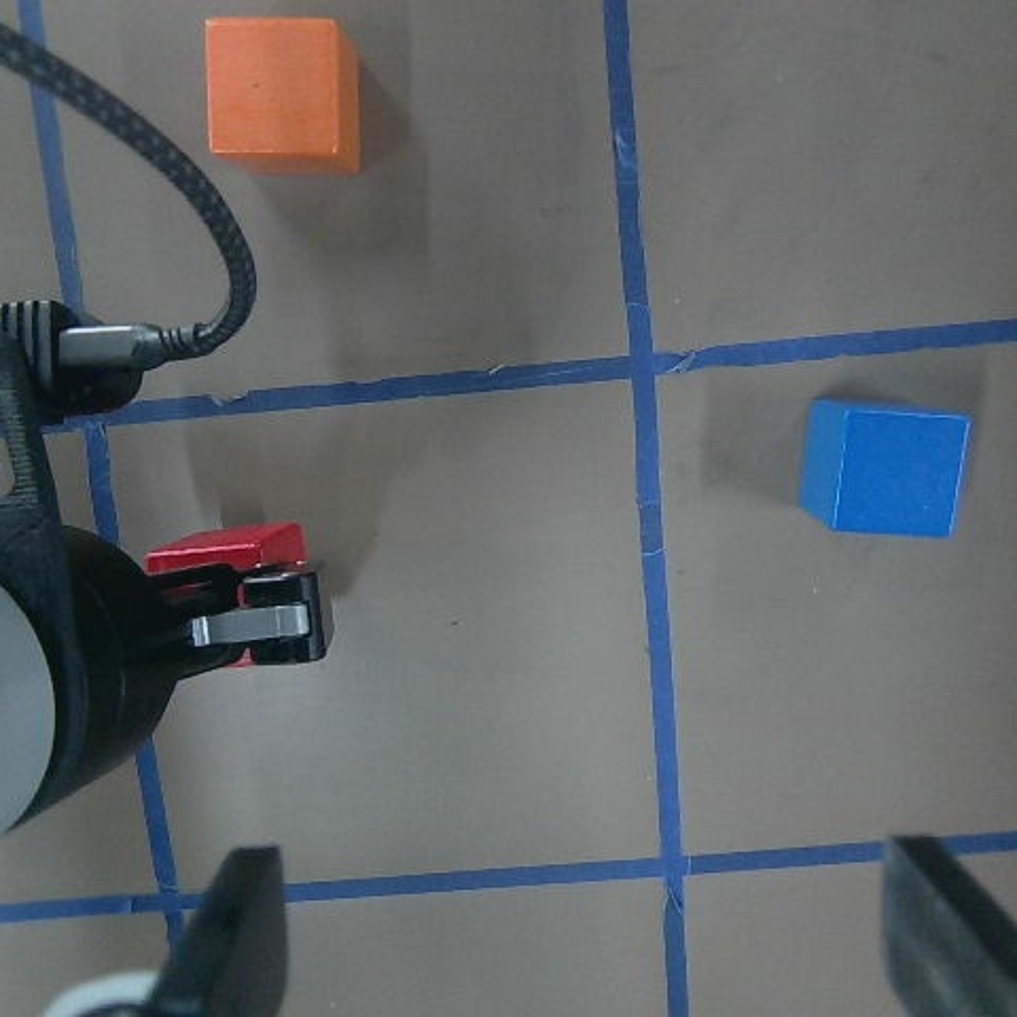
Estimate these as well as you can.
Q1. How wide is the blue block at [884, 467] where the fingers would close on it? Measure in inches.
A1. 2.4

